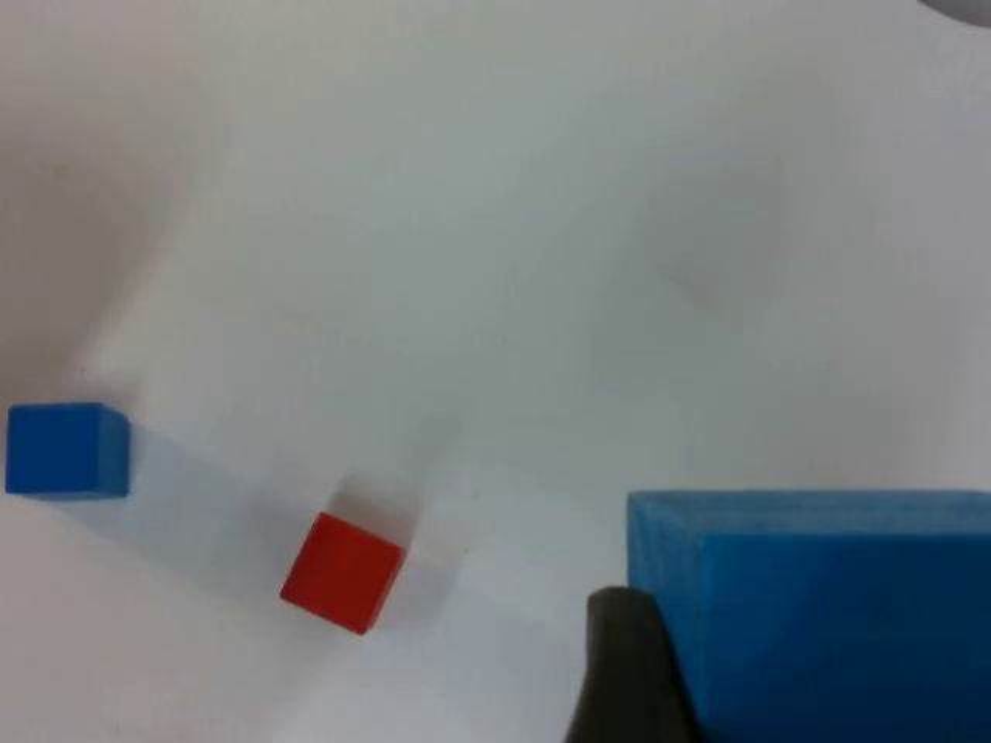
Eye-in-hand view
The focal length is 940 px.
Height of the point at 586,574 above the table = 0.0 inches
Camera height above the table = 13.0 inches
